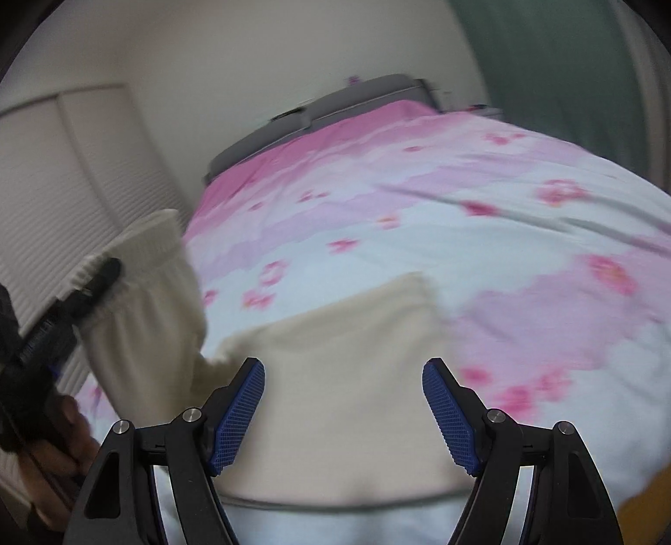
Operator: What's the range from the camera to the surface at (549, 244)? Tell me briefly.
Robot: Its depth is about 28.0 centimeters.
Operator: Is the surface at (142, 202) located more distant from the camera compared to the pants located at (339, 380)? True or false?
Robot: True
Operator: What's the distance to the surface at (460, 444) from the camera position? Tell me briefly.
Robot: Roughly 6.6 centimeters from the viewpoint.
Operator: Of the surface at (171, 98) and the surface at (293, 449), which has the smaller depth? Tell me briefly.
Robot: The surface at (293, 449) is closer.
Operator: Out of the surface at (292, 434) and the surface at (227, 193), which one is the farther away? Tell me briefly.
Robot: Farther: the surface at (227, 193)
